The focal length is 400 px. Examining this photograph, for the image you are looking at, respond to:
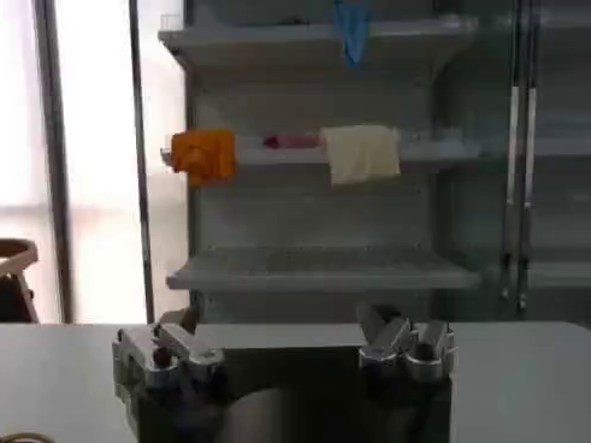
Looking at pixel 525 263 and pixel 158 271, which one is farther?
pixel 158 271

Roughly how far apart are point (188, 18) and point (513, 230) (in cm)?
133.5

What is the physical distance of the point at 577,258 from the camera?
1342 millimetres

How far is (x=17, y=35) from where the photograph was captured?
1720 mm

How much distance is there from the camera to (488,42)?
1.15 metres

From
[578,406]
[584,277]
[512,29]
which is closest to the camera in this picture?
[578,406]

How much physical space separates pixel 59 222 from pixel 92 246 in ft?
0.60

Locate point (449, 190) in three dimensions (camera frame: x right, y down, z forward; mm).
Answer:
(551, -109, 1468)

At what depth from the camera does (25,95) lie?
175.1 centimetres

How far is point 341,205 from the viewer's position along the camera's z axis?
1516 millimetres

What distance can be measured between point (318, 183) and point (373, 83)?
0.42 m

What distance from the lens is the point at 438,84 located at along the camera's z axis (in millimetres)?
1468

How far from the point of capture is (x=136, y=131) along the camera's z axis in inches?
40.47

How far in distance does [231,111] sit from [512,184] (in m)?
0.99

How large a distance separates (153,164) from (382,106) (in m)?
0.98

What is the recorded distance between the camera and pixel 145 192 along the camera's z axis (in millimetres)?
1054

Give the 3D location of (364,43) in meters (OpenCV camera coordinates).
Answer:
(0.189, -0.494, 1.131)

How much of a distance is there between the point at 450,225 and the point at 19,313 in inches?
67.43

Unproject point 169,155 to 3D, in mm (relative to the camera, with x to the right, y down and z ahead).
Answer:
(-377, -194, 1167)

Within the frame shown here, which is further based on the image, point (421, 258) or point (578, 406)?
point (421, 258)

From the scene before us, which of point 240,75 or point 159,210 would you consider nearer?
point 240,75

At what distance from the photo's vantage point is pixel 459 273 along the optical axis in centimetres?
117.4

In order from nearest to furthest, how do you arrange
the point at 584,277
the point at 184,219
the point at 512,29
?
the point at 512,29
the point at 584,277
the point at 184,219
